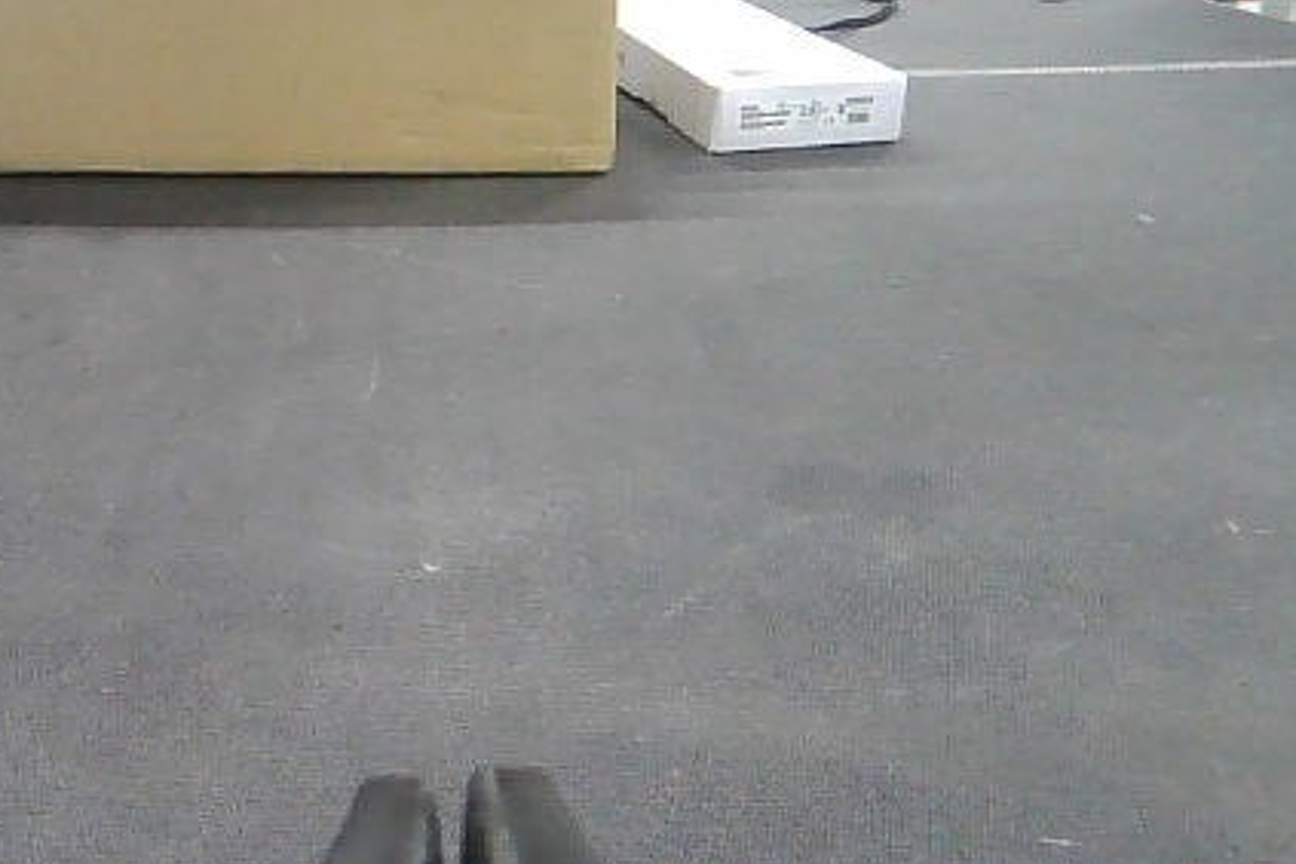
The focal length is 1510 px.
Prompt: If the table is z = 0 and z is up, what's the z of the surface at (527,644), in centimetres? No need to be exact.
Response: The surface at (527,644) is 0cm above the table.

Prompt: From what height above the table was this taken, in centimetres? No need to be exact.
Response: The camera is 24cm above the table.

